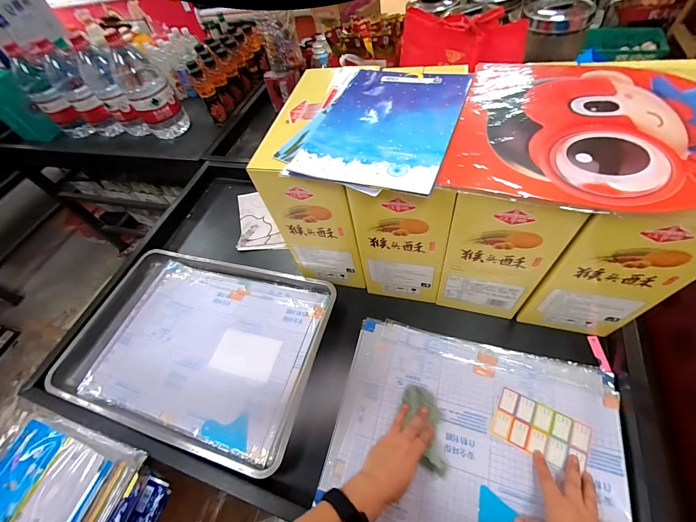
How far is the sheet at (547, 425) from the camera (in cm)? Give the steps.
Opposite edges: (494, 412), (587, 457)
Actual span ≈ 18.1 cm
Span in the image = √((587 - 494)² + (457 - 412)²) = 103 px
Focal length ≈ 300 px
Depth = focal length × actual span / span in the image = 300 × 18.1 / 103 = 52.7 cm
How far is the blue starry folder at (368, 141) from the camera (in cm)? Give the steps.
Opposite edges: (289, 173), (471, 75)
Actual span ≈ 33.6 cm
Span in the image = √((471 - 289)² + (173 - 75)²) = 207 px
Depth = focal length × actual span / span in the image = 300 × 33.6 / 207 = 48.7 cm
